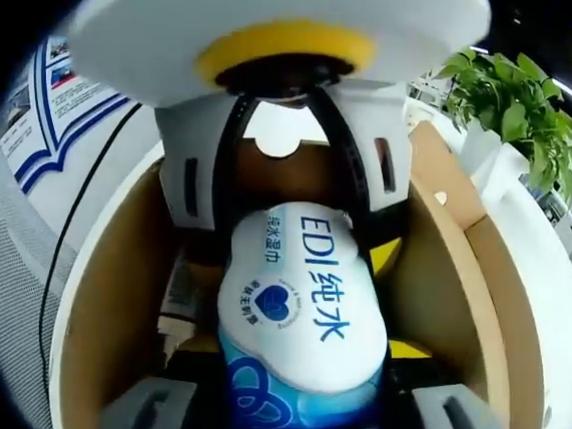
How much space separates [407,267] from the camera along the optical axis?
95mm

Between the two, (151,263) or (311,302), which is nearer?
(311,302)

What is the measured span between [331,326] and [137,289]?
102 millimetres

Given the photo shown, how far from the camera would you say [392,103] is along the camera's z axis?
6.5 cm

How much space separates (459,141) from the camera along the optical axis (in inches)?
20.59

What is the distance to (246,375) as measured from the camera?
0.06 m

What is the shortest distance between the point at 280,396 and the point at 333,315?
4.0 centimetres

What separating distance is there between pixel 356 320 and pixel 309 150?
99mm

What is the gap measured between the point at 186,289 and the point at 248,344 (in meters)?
0.07

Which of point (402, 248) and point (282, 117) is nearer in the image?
point (402, 248)

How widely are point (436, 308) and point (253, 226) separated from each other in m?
0.10

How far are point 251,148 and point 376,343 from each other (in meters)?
0.13

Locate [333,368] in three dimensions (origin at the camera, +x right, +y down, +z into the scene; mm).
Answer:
(16, 56, 61)

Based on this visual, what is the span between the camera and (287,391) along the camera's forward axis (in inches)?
2.25

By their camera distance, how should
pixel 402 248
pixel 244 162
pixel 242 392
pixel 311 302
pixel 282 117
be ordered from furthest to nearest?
pixel 282 117, pixel 244 162, pixel 402 248, pixel 311 302, pixel 242 392

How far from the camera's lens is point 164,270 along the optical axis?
0.12m

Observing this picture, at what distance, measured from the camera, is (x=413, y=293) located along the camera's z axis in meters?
0.09

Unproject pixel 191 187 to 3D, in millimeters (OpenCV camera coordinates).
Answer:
(-41, -12, 86)

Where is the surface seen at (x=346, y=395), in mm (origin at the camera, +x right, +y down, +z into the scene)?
(22, 68, 56)

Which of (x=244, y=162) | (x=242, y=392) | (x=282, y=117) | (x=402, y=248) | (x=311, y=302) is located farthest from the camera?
(x=282, y=117)

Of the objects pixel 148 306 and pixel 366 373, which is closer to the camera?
pixel 366 373

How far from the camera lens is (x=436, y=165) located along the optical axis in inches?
5.18

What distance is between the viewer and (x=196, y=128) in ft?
0.23
